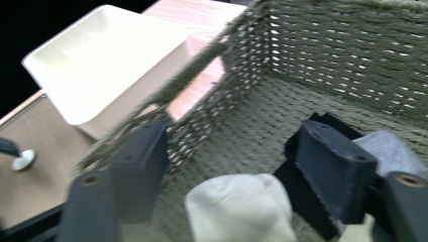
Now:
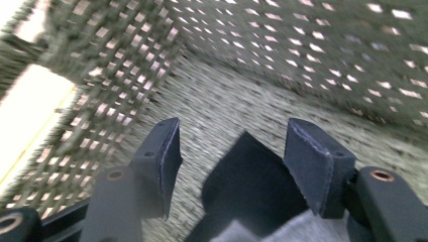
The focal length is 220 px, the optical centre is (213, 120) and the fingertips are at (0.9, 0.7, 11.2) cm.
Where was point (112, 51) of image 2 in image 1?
[243, 59]
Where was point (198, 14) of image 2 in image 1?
[289, 48]
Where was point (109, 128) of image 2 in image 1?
[224, 106]
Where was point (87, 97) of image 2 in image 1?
[227, 80]
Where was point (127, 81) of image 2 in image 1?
[241, 80]
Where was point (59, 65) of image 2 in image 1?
[226, 58]
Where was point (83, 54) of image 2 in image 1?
[234, 56]
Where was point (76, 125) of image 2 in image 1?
[216, 94]
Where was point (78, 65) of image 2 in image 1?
[231, 61]
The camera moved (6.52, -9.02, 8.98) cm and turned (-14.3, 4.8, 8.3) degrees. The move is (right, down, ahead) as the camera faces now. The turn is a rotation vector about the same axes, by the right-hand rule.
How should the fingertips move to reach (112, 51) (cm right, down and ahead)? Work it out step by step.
Match in image 1: (243, 59)
Lens distortion: small
Without the rotation = (243, 59) rotated by (14.3, -4.8, -8.3) degrees = (212, -8)
Disparity in x = 212 − 112 = 100 px
Pixels from centre = 212 − 213 = -1 px
Depth = (focal length × move right − pixels from centre × move ahead) ÷ disparity = (220 × 6.52 − (-1) × 8.98) ÷ 100 = (1434.4 − (-8.98)) ÷ 100 = 1443.38 ÷ 100 = 14.4 cm
Right of the camera = (x − centre x) × depth ÷ focal length = (112 − 213) × 14.4 ÷ 220 = -6.6 cm
Down from the camera = (y − centre y) × depth ÷ focal length = (51 − 120) × 14.4 ÷ 220 = -4.5 cm
Offset = (right, down, depth) − fingertips = (-6.6, -4.5, 14.4) − (0.9, 0.7, 11.2) = (-7.5, -5.2, 3.2) cm
Is that point where the fingertips would close? no
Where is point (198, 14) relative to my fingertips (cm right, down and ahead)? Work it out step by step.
Match in image 1: (289, 48)
Lens distortion: small
Without the rotation = (289, 48) rotated by (14.3, -4.8, -8.3) degrees = (261, -27)
Disparity in x = 261 − 198 = 63 px
Pixels from centre = 261 − 213 = 48 px
Depth = (focal length × move right − pixels from centre × move ahead) ÷ disparity = (220 × 6.52 − 48 × 8.98) ÷ 63 = (1434.4 − 431.04) ÷ 63 = 1003.36 ÷ 63 = 15.9 cm
Right of the camera = (x − centre x) × depth ÷ focal length = (198 − 213) × 15.9 ÷ 220 = -1.1 cm
Down from the camera = (y − centre y) × depth ÷ focal length = (14 − 120) × 15.9 ÷ 220 = -7.7 cm
Offset = (right, down, depth) − fingertips = (-1.1, -7.7, 15.9) − (0.9, 0.7, 11.2) = (-2.0, -8.4, 4.7) cm
Is that point where the fingertips would close? no
